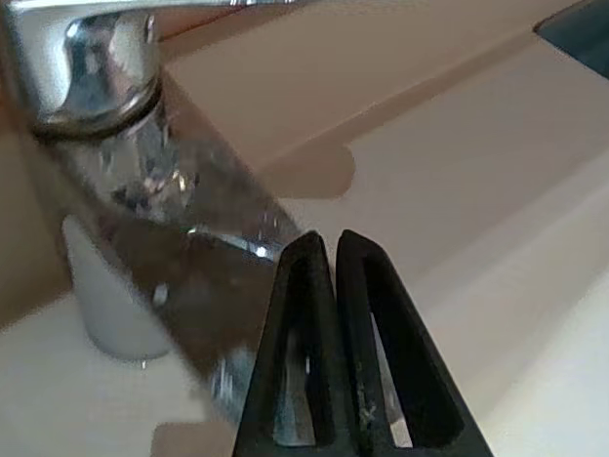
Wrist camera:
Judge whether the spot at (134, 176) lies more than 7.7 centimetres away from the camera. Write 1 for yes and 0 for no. 1
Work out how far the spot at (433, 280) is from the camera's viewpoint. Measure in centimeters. It's 29.9 centimetres away.
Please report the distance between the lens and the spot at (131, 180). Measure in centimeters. The spot at (131, 180) sits about 18.5 centimetres away.
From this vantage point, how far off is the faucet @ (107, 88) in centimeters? About 17.3 centimetres.
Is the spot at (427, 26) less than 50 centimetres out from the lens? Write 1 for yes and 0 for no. 1
